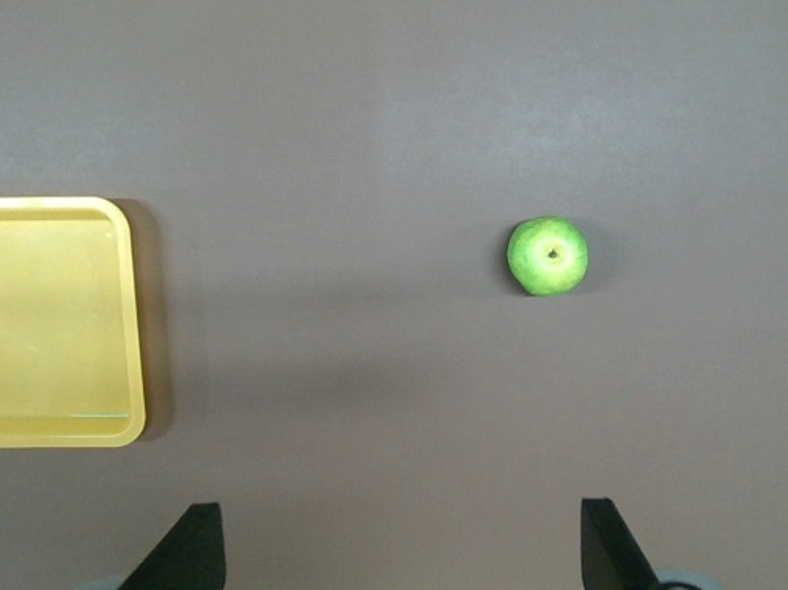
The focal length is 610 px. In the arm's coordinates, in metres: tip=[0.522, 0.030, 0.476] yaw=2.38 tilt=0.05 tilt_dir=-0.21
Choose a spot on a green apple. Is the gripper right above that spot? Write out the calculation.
Green apple: at (549, 252)
Going straight down, the gripper lands at: (446, 283)
Offset right in the image ≈ 0.098 m
Offset up in the image ≈ 0.036 m
Image right, in the arm's axes = (cos(yaw), sin(yaw)) = (cos(2.38), sin(2.38)) = (-0.724, 0.690)
Image up, in the arm's axes = (-sin(yaw), cos(yaw)) = (-0.690, -0.724)
Move = offset right · image right + offset up · image up = 0.098 · (-0.724, 0.690) + 0.036 · (-0.690, -0.724) = (-0.096, 0.042) m
New position = tip + move = (0.522, 0.030) + (-0.096, 0.042) = (0.426, 0.072) m
Distance to move = √((-0.096)² + 0.042²) = 0.105 m
Lined up (within 0.02 m)? 0.105 ≥ 0.02, so no
